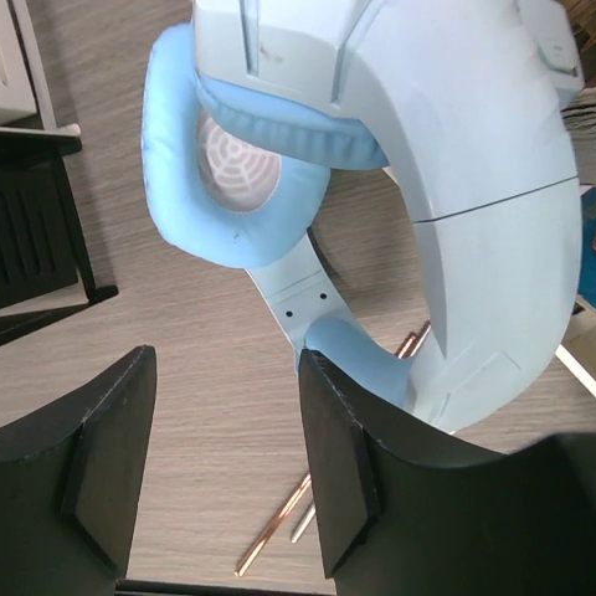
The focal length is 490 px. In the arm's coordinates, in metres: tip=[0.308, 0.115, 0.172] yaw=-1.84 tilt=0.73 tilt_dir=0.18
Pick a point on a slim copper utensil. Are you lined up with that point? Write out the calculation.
Slim copper utensil: pixel (288, 505)
Spot straight below the gripper: (318, 277)
Offset right in the picture ≈ -0.017 m
Offset up in the picture ≈ -0.168 m
Picture right, in the arm's axes = (cos(yaw), sin(yaw)) = (cos(-1.84), sin(-1.84)) = (-0.266, -0.964)
Picture up, in the arm's axes = (-sin(yaw), cos(yaw)) = (0.964, -0.266)
Move = offset right × picture right + offset up × picture up = -0.017 × (-0.266, -0.964) + (-0.168) × (0.964, -0.266) = (-0.157, 0.061) m
Goal = tip + move = (0.308, 0.115) + (-0.157, 0.061) = (0.151, 0.176) m
Distance to move = √((-0.157)² + 0.061²) = 0.168 m
Lined up (within 0.02 m)? 0.168 ≥ 0.02, so no
